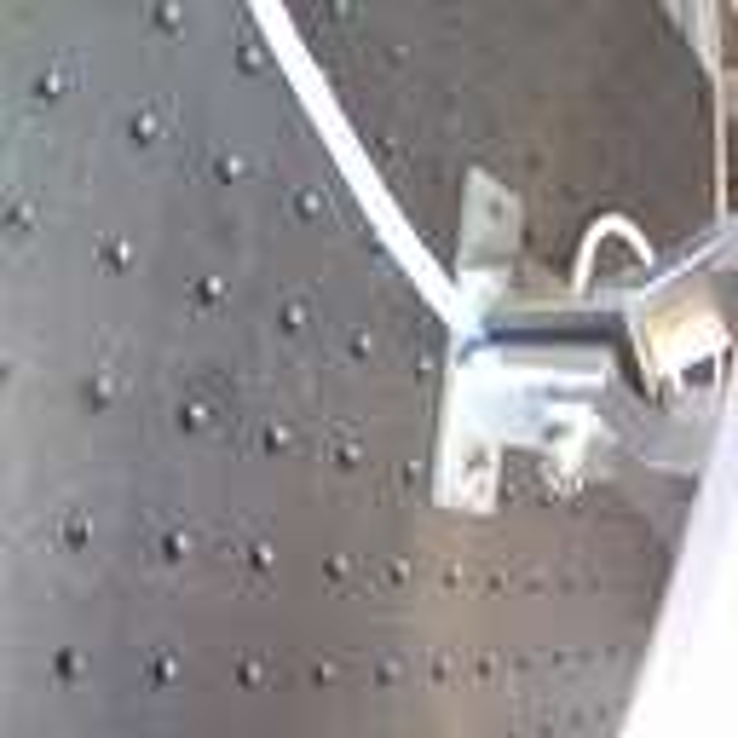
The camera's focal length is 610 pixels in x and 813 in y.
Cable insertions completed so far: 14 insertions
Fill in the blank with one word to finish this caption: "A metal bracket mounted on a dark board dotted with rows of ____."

Holes

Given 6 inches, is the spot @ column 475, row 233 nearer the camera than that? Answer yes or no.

No.

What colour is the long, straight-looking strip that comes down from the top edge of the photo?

White

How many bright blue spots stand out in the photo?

One

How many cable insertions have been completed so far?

14 insertions

